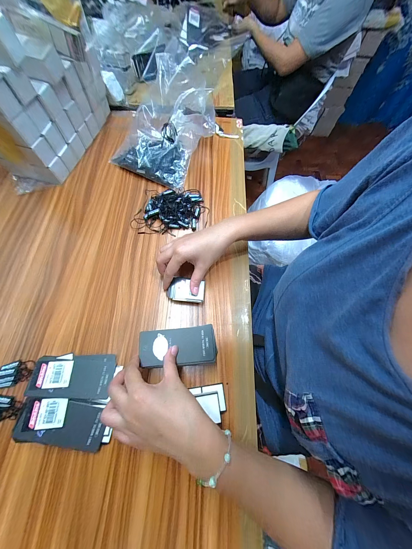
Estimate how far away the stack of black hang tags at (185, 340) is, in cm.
31.0
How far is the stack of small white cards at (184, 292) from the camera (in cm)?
35.2
